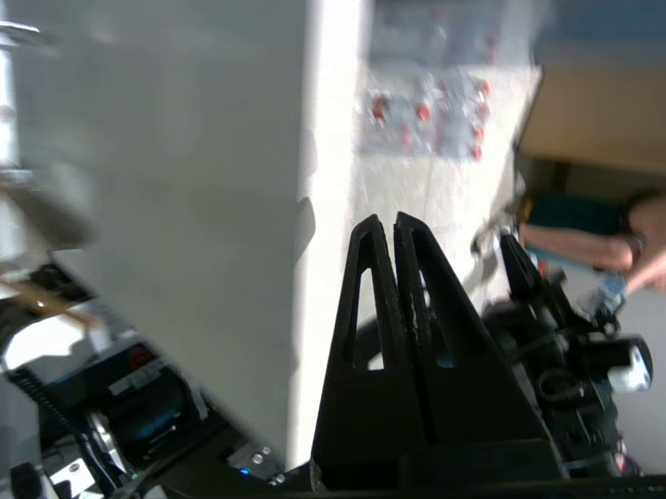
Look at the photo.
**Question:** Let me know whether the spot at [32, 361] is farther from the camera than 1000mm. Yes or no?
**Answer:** no

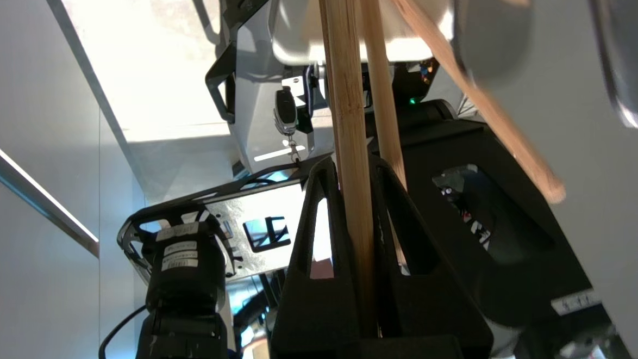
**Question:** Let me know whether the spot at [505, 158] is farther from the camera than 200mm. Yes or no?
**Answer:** yes

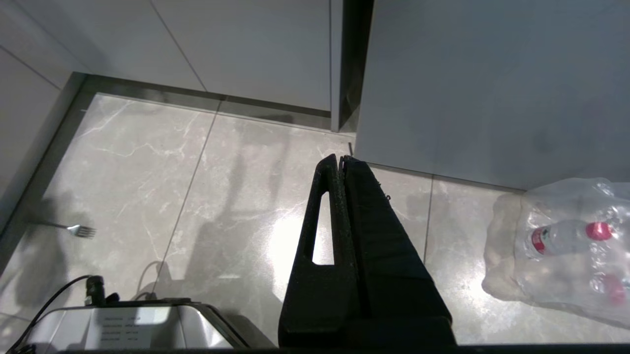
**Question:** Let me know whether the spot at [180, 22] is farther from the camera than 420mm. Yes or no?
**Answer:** yes

